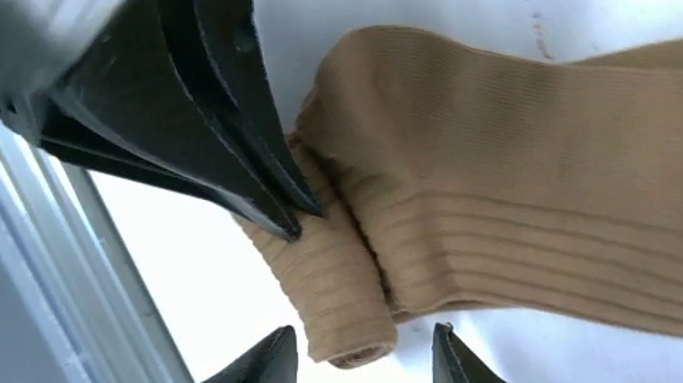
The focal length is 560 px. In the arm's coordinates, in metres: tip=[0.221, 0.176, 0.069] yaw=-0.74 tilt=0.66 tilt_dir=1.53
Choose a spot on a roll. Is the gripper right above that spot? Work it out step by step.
Roll: pixel (335, 295)
Where the gripper would land: (425, 283)
Gap right in the image ~ -0.025 m
Gap up in the image ~ -0.004 m
Image right, in the arm's axes = (cos(yaw), sin(yaw)) = (cos(-0.74), sin(-0.74)) = (0.738, -0.674)
Image up, in the arm's axes = (-sin(yaw), cos(yaw)) = (0.674, 0.738)
Move = gap right * image right + gap up * image up = -0.025 * (0.738, -0.674) + (-0.004) * (0.674, 0.738) = (-0.021, 0.014) m
Goal = tip + move = (0.221, 0.176) + (-0.021, 0.014) = (0.200, 0.190) m
Distance to move = sqrt((-0.021)**2 + 0.014**2) = 0.025 m
Lined up (within 0.02 m)? 0.025 >= 0.02, so no
